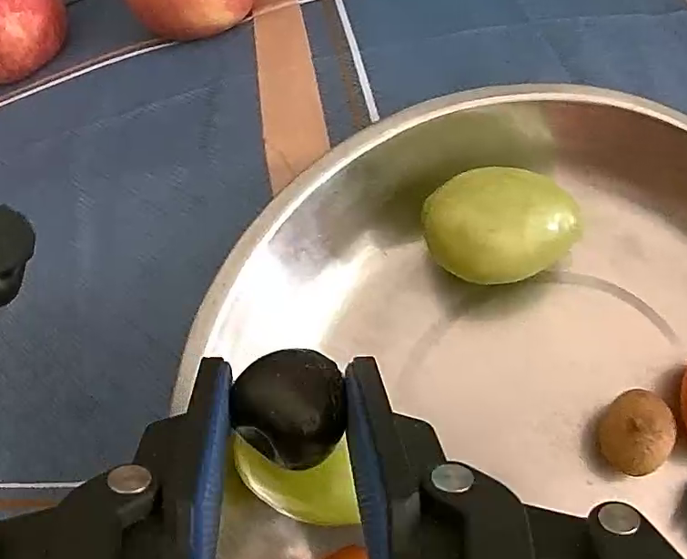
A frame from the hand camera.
**Question:** Which is farther out, the small dark fruit at (287,409) or the steel plate at (631,116)?
**Answer:** the steel plate

**Question:** which of the small brown fruit at (637,431) and the surface at (131,233) does the camera see from farther away
**Answer:** the surface at (131,233)

**Question:** distance the larger green fruit at (500,225) and the steel plate at (631,116)
**Answer:** about 7.0 cm

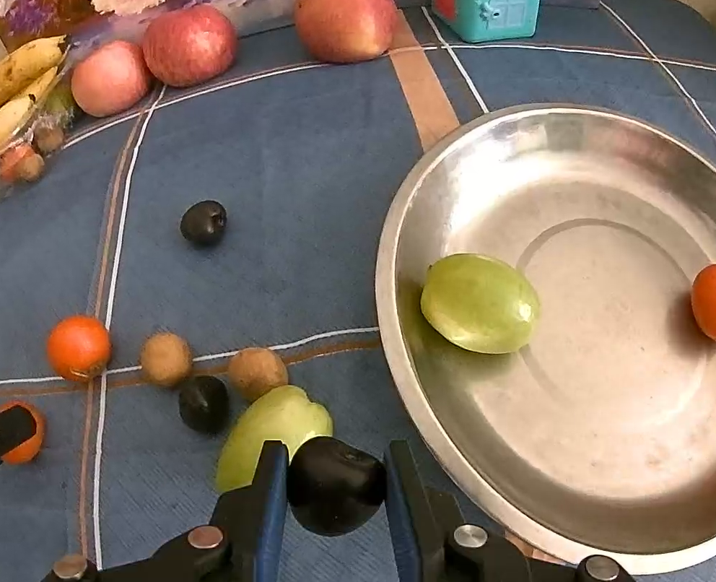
**Question:** Which is farther out, the glossy dark plum at (337,485) or the round steel plate at (622,516)?
**Answer:** the round steel plate

**Question:** which of the surface at (37,37) and the surface at (597,190) does the camera see from farther away
**Answer:** the surface at (37,37)

**Question:** distance the round steel plate at (622,516) and the glossy dark plum at (337,485)
**Answer:** about 12.7 cm

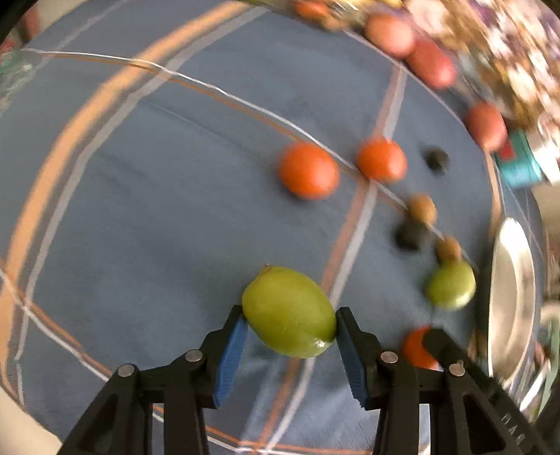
**Question:** Which is farther out, the surface at (191,155) or the small green fruit at (290,311)?
**Answer:** the surface at (191,155)

**Question:** which of the surface at (193,313) and the surface at (413,328) does the camera see from farther away
**Answer:** the surface at (413,328)

**Question:** distance the surface at (233,406) and the small green fruit at (290,311)
**Answer:** about 8.0 cm

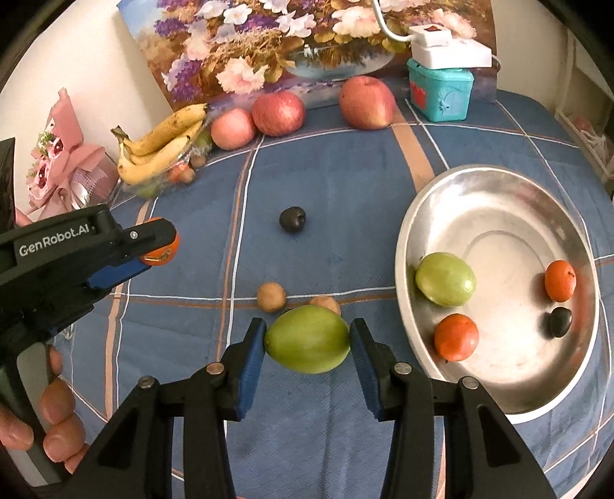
**Question:** Which is farther out, the green fruit at (307,339) or the teal box at (439,91)?
**Answer:** the teal box

**Question:** which of the surface at (364,429) and the dark plum at (292,219) does the camera see from farther away
**Answer:** the dark plum at (292,219)

**Question:** distance the green fruit at (307,339) and the dark plum at (292,219)
**Answer:** about 13.9 cm

